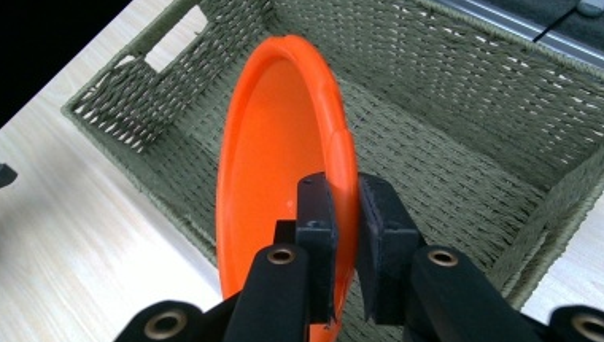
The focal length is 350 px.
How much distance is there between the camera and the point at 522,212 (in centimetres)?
30.8

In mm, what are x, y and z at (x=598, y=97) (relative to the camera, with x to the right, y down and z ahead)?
(205, -51, 235)

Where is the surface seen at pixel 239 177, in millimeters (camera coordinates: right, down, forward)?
(-41, 4, 229)

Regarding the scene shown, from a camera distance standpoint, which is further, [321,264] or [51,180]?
[51,180]

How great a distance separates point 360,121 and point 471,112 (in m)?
0.111

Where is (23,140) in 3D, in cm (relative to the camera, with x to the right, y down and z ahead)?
(-39.5, -4.3, 49.1)

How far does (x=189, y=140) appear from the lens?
0.415 meters

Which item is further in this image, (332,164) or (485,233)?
(485,233)

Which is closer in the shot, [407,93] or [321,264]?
[321,264]

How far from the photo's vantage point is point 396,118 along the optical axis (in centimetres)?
36.8

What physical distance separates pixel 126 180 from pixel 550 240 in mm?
427

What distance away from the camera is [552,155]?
0.305 metres

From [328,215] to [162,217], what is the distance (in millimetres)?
358

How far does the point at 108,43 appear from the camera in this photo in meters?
0.520

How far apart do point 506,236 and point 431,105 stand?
147mm

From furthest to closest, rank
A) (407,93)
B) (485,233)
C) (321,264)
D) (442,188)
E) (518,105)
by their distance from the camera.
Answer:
(407,93), (442,188), (485,233), (518,105), (321,264)

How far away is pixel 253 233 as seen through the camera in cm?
21.5

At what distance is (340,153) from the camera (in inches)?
3.61

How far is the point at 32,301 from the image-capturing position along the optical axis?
39.6cm

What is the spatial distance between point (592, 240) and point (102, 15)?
82.7 centimetres

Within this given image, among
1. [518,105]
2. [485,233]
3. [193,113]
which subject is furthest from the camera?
[193,113]

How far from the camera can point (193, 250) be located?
14.64 inches

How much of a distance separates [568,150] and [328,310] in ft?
1.012
